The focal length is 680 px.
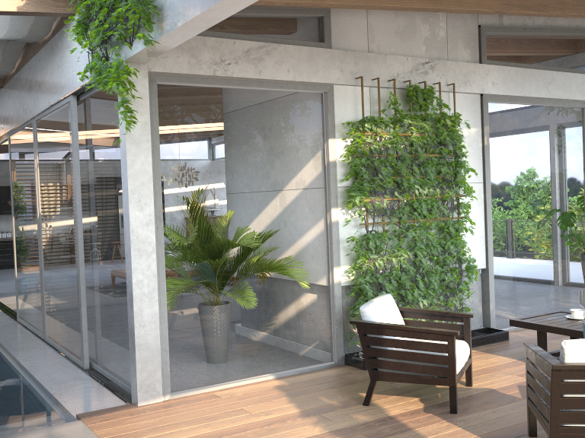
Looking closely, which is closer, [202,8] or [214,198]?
[202,8]

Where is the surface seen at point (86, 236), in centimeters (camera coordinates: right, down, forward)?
(-206, 18, 672)

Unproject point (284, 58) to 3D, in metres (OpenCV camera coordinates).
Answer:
(-0.07, -1.43, 6.02)

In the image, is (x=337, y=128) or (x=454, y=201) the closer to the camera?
(x=337, y=128)

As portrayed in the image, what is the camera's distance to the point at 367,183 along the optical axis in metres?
6.29

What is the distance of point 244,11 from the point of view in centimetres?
583

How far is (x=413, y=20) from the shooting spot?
22.6 feet

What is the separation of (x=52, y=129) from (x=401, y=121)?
12.4ft

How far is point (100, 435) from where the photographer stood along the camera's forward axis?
15.3ft

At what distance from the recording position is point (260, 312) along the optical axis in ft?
19.6

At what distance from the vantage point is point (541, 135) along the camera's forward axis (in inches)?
314

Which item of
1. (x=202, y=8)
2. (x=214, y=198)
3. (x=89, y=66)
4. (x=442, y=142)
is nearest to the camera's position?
(x=202, y=8)

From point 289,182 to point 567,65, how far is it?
4.25 meters

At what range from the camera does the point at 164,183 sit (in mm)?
5489

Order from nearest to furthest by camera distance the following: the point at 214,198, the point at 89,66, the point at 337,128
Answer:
the point at 89,66, the point at 214,198, the point at 337,128

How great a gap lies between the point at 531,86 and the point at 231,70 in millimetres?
3849

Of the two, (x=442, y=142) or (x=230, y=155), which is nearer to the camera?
(x=230, y=155)

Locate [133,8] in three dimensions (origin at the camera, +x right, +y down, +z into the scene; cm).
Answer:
(-107, -141, 451)

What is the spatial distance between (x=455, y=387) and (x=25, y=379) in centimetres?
423

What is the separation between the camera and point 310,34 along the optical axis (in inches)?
246

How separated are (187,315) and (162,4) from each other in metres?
2.50

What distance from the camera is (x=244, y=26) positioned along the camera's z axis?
19.3 ft

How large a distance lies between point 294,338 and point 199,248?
1265mm
